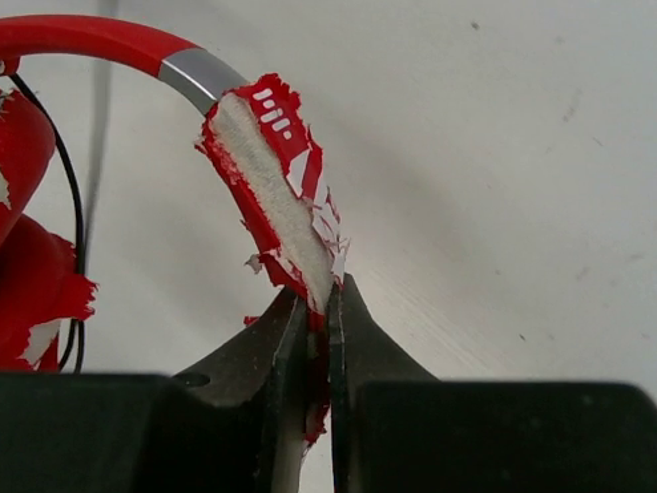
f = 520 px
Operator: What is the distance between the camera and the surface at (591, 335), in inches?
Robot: The camera is 15 in from the surface at (591, 335).
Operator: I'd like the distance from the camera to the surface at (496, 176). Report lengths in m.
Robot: Estimated at 0.41 m.
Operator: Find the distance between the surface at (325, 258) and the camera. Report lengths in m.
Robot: The surface at (325, 258) sits about 0.12 m away.
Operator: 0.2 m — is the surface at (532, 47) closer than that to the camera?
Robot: no
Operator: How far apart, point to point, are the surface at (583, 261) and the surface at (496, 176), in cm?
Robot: ~9 cm
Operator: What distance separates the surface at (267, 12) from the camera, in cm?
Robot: Looks like 46 cm.
